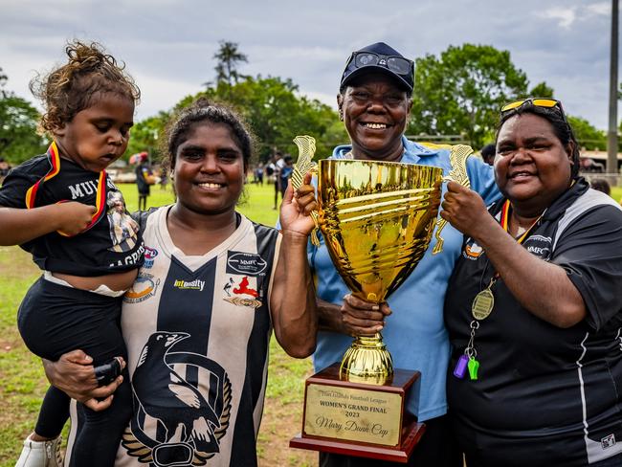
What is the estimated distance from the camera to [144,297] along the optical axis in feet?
6.50

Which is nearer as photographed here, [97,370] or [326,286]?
[97,370]

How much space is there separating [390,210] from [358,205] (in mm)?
106

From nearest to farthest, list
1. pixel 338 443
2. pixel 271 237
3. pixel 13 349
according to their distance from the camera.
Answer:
pixel 338 443 → pixel 271 237 → pixel 13 349

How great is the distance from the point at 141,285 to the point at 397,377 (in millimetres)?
923

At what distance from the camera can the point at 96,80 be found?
1951 mm

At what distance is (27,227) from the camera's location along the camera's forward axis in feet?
5.85

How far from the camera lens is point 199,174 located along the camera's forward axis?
79.7 inches

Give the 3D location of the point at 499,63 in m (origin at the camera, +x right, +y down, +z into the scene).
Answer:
(11.92, -10.71, 36.59)

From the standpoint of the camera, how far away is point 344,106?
2.23 metres

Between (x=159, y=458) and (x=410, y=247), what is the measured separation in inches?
42.7

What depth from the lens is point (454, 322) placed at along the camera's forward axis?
6.73 feet

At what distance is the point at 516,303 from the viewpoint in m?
1.89

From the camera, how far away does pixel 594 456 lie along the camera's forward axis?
71.4 inches

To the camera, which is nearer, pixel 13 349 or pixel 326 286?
pixel 326 286

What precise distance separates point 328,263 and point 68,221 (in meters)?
0.93

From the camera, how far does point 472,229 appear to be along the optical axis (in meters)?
1.78

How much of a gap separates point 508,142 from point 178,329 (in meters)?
1.29

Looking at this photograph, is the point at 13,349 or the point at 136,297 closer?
the point at 136,297

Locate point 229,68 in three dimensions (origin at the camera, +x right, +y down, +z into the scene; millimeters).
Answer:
(-7445, -15020, 52812)

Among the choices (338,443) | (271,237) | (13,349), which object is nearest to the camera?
(338,443)

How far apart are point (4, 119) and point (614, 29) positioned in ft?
135

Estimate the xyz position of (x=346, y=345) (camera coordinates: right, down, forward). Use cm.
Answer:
(14, 43, 221)
